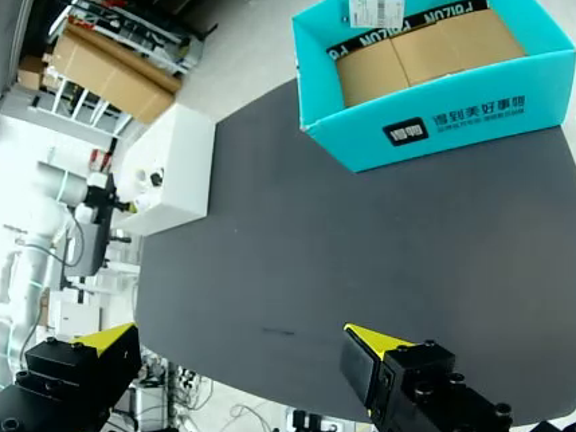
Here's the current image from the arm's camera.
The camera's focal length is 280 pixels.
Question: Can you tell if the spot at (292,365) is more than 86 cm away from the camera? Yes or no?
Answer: No

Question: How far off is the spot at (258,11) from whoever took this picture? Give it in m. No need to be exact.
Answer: About 2.49 m

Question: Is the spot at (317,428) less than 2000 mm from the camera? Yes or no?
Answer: Yes

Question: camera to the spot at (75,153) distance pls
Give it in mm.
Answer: About 3899 mm

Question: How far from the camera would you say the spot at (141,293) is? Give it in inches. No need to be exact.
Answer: About 34 in

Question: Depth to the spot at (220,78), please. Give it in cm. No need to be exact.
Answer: About 252 cm

